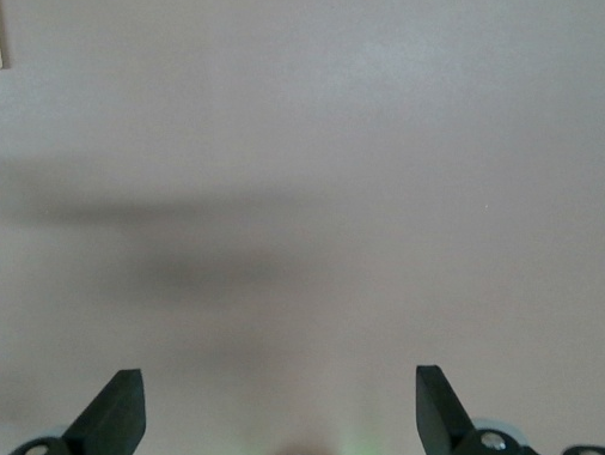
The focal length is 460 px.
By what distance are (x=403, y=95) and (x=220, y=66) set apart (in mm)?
246

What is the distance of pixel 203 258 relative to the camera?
67.4cm

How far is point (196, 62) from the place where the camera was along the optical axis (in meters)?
0.61

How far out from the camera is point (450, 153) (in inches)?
24.39

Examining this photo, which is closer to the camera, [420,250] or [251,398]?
[420,250]

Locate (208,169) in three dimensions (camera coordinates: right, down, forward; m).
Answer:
(-0.130, -0.081, 0.642)

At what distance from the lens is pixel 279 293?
0.68 metres

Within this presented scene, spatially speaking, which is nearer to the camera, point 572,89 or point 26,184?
point 572,89

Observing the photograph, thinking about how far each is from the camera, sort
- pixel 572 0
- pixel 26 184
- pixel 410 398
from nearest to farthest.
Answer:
pixel 572 0 → pixel 26 184 → pixel 410 398

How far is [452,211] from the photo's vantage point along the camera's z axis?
0.64 metres

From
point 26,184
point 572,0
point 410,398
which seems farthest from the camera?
point 410,398

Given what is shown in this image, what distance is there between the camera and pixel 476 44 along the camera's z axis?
22.96 inches

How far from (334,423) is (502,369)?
269mm

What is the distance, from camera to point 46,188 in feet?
2.17

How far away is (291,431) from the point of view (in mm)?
737

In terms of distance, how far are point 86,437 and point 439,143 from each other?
0.58 metres

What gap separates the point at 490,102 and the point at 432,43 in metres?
0.11

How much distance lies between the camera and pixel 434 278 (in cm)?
66.4

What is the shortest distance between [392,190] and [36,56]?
0.52m

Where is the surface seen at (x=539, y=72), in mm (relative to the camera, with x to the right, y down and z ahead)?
(311, -203, 587)

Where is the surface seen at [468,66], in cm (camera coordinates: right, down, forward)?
(21.7, -21.1, 59.0)

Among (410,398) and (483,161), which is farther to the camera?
(410,398)

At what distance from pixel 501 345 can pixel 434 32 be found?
1.491 feet
